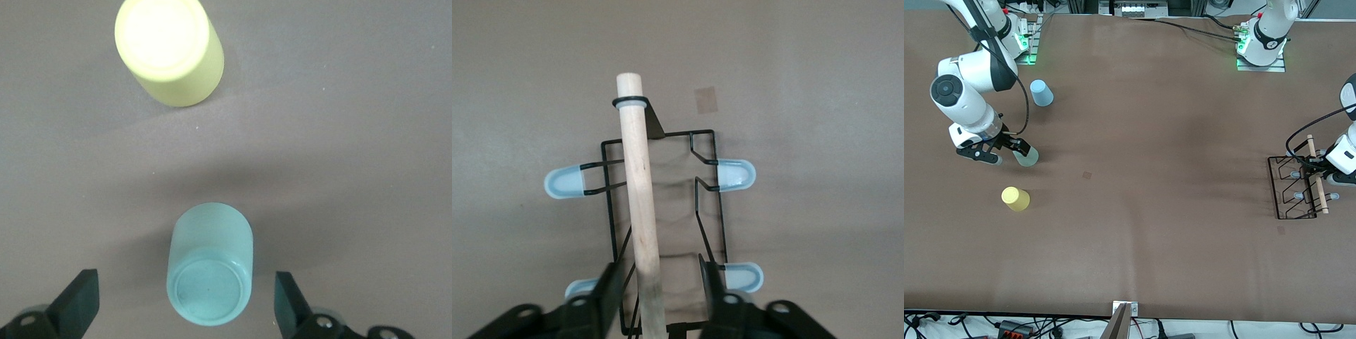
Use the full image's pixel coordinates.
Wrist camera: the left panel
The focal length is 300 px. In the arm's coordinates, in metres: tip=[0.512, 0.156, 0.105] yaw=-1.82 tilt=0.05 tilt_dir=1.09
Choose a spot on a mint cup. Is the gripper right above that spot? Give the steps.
Mint cup: at (209, 273)
Spot straight below the gripper: (194, 260)
Error right in the image ≈ 0.009 m
Error up in the image ≈ -0.009 m
Image right, in the arm's axes = (cos(yaw), sin(yaw)) = (cos(-1.82), sin(-1.82)) = (-0.247, -0.969)
Image up, in the arm's axes = (-sin(yaw), cos(yaw)) = (0.969, -0.247)
Move = error right × image right + error up × image up = 0.009 × (-0.247, -0.969) + (-0.009) × (0.969, -0.247) = (-0.011, -0.006) m
Goal = tip + move = (0.512, 0.156) + (-0.011, -0.006) = (0.501, 0.150) m
Length of the move = √((-0.011)² + (-0.006)²) = 0.013 m
Lined up (within 0.02 m)? 0.013 < 0.02, so yes
